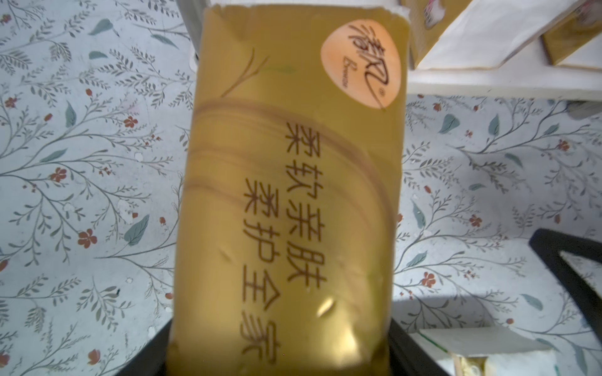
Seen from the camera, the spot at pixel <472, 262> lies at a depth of 22.8 cm.
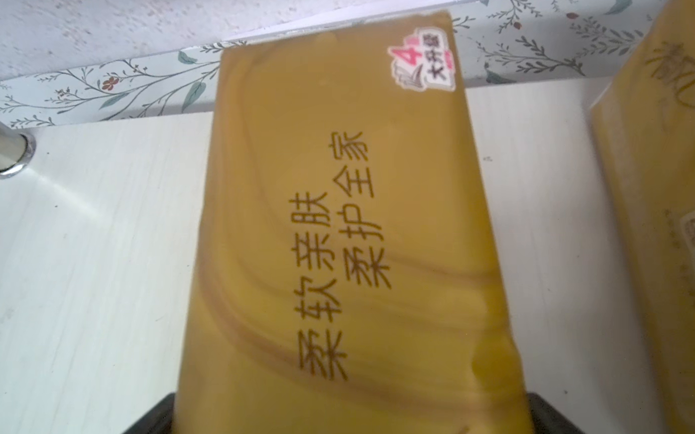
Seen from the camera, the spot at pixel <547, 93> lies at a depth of 17.9 cm.
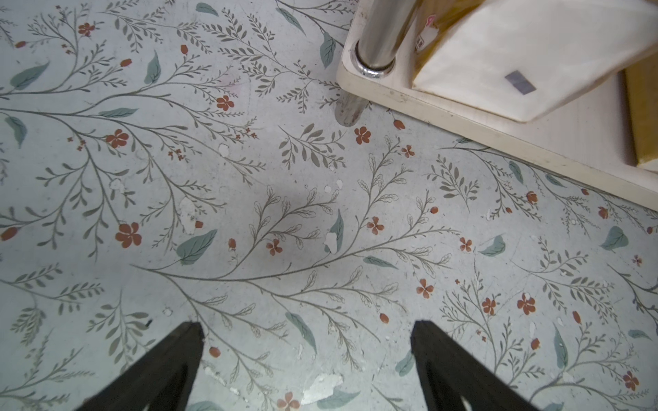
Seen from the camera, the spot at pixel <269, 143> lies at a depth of 19.9 cm.
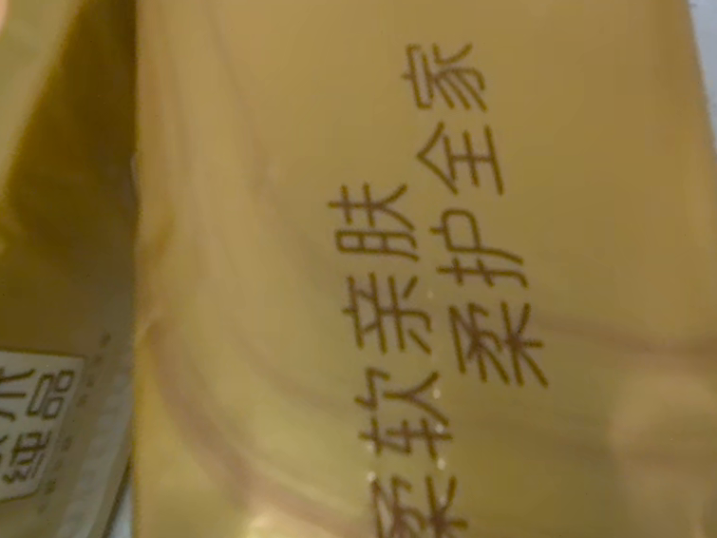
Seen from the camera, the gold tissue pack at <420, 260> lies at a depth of 7.9 cm.
